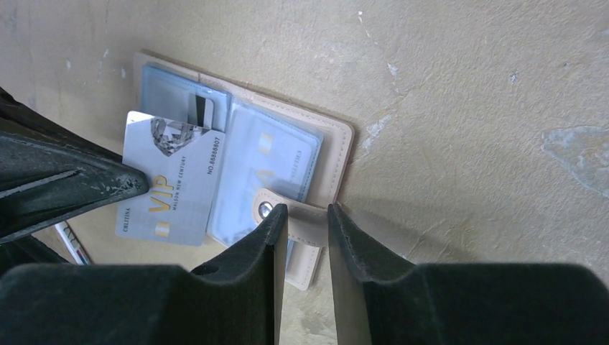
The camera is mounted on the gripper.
I want to know how far the spot at pixel <485, 98> is from the camera.
Answer: 0.121 metres
I'm trying to figure out how much farther back the spot at pixel <30, 69> is than the spot at pixel <193, 213>. Any idea?
Answer: 0.080 metres
what depth is the spot at pixel <494, 172> at
Answer: 0.126 metres
Judge whether the spot at pixel <427, 287> lies more than 0.08 metres away from the camera. Return a boolean.
Answer: False
Which one is more distant from the lens: the spot at pixel <104, 34> or the spot at pixel <39, 80>?
Answer: The spot at pixel <39, 80>
